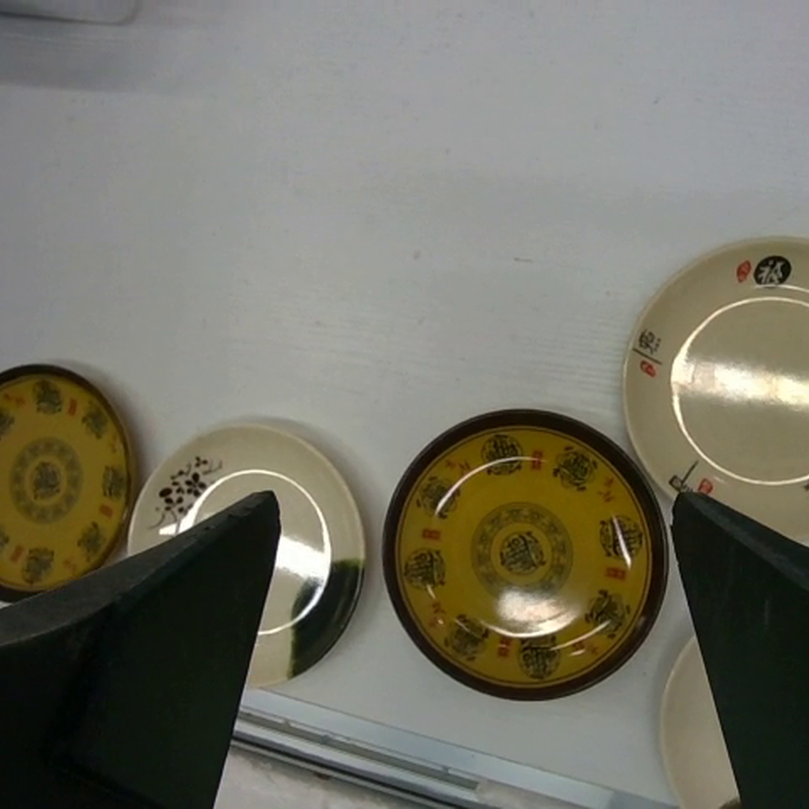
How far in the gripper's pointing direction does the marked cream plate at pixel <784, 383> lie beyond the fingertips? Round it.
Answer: That'd be 0.15m.
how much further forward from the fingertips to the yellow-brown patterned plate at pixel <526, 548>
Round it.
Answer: Approximately 0.10m.
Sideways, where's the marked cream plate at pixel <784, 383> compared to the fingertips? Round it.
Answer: 0.16m right, more or less.
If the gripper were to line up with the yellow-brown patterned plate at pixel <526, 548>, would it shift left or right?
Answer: Right, judging by the image.
